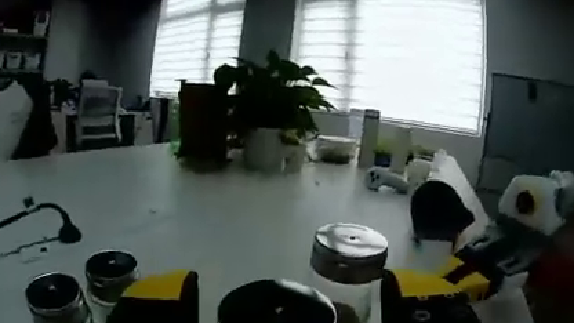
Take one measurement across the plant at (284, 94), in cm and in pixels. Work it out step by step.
Real span ≈ 32.0 cm
Edge pixels: (229, 113), (326, 81)
Span in the image = √((326 - 229)² + (113 - 81)²) = 102 px
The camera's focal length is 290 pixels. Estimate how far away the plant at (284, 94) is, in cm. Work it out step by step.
Distance = focal length × real span / span in the image = 290 × 32.0 / 102 = 91.0 cm
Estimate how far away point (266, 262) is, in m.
0.372
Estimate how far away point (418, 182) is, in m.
0.766
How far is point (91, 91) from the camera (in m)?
2.346
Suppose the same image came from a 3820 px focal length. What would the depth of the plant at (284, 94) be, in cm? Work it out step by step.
Distance = focal length × real span / span in the image = 3820 × 32.0 / 102 = 1198.4 cm
